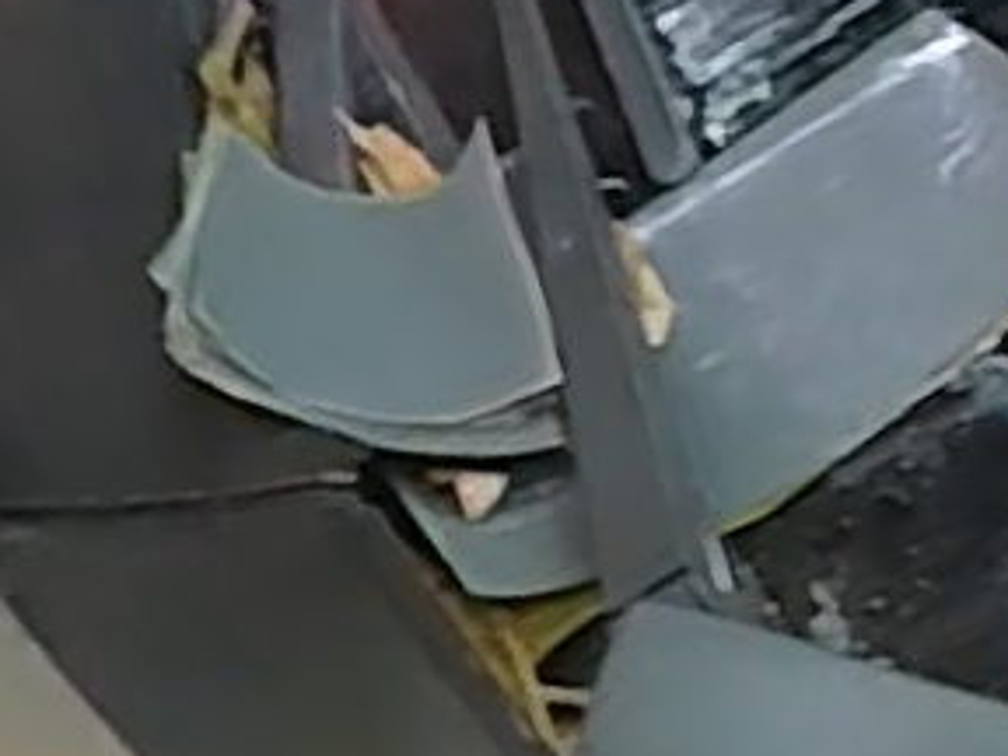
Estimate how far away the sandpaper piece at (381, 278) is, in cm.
64.8
